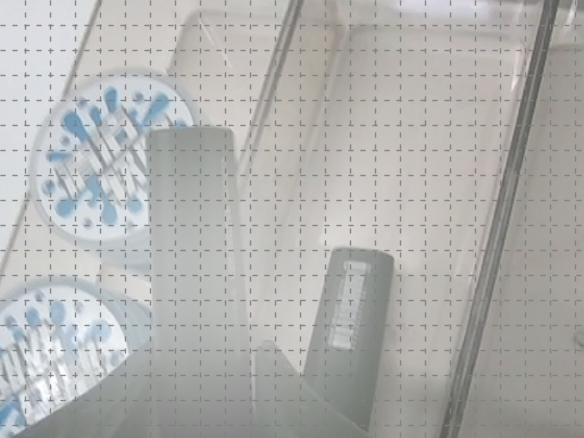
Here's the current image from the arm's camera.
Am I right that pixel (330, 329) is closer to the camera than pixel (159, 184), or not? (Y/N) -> N
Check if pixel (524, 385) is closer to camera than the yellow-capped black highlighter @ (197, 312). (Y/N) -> N
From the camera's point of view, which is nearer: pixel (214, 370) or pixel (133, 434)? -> pixel (133, 434)
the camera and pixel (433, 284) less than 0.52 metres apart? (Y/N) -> Y
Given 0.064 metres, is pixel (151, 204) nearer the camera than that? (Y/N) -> N
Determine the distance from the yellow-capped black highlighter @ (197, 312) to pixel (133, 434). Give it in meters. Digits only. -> 0.030
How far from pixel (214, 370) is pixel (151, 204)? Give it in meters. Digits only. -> 0.035
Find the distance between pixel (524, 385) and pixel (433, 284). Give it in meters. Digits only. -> 0.048
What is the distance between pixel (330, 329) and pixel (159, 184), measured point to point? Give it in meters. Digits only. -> 0.114
